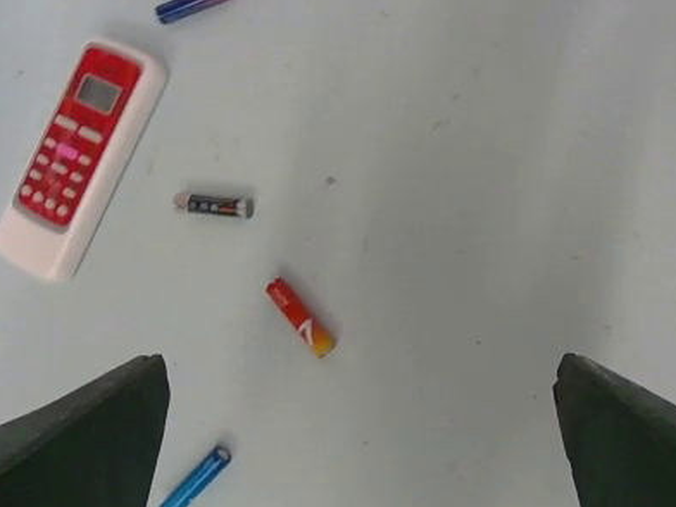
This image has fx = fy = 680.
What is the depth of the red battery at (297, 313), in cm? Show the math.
Actual size: about 4.2 cm
Edge pixels: (272, 284), (329, 350)
Size in pixels = sqrt((329 - 272)^2 + (350 - 284)^2) = 87 px
Distance from the camera = focal length * actual size / size in pixels = 680 * 4.2 / 87 = 32.8 cm
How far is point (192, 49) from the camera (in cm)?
36.1
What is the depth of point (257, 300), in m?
0.329
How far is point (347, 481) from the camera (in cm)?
30.3
